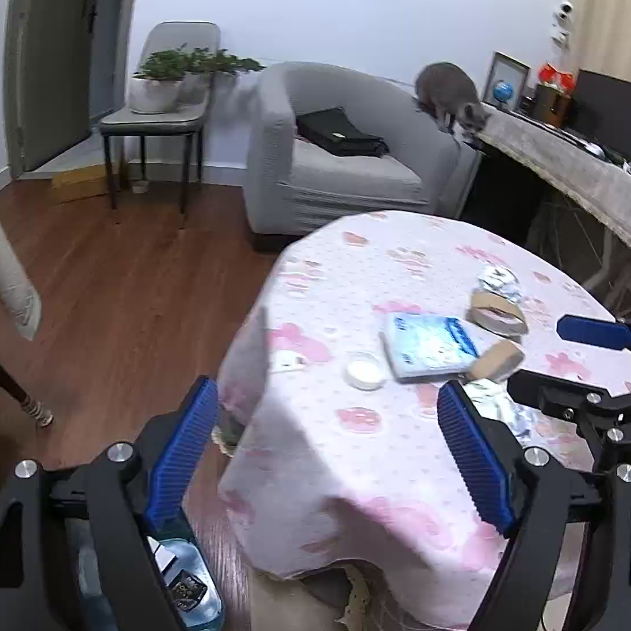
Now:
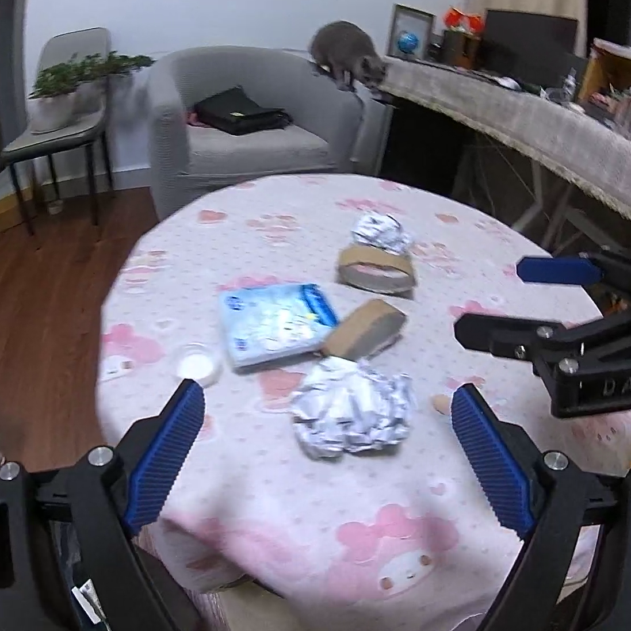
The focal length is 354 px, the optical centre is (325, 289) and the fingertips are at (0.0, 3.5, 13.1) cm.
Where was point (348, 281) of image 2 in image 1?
[476, 320]
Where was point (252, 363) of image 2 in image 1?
[414, 375]
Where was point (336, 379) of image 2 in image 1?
[489, 395]
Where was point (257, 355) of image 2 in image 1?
[420, 369]
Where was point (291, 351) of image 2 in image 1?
[445, 370]
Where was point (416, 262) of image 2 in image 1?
[523, 313]
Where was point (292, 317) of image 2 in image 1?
[442, 343]
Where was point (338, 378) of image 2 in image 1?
[491, 395]
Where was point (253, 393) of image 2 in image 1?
[411, 400]
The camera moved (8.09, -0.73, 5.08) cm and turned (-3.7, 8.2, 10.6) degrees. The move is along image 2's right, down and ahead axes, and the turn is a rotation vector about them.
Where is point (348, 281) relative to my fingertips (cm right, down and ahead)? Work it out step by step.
In image 1: (476, 320)
Lens distortion: too large to triangulate
Depth ≈ 28.6 cm
Right of the camera = (x − centre x) × depth / focal length = (348 − 325) × 28.6 / 354 = 1.9 cm
Down from the camera = (y − centre y) × depth / focal length = (281 − 289) × 28.6 / 354 = -0.6 cm
Offset = (right, down, depth) − fingertips = (1.9, -0.6, 28.6) − (0.0, 3.5, 13.1) = (1.9, -4.1, 15.5) cm
Would closing now pinch that exact spot? no
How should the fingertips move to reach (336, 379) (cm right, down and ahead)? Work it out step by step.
In image 1: (489, 395)
Lens distortion: too large to triangulate
Depth ≈ 17.5 cm
Right of the camera = (x − centre x) × depth / focal length = (336 − 325) × 17.5 / 354 = 0.5 cm
Down from the camera = (y − centre y) × depth / focal length = (379 − 289) × 17.5 / 354 = 4.4 cm
Offset = (right, down, depth) − fingertips = (0.5, 4.4, 17.5) − (0.0, 3.5, 13.1) = (0.5, 0.9, 4.4) cm
Would closing now pinch that exact spot? no
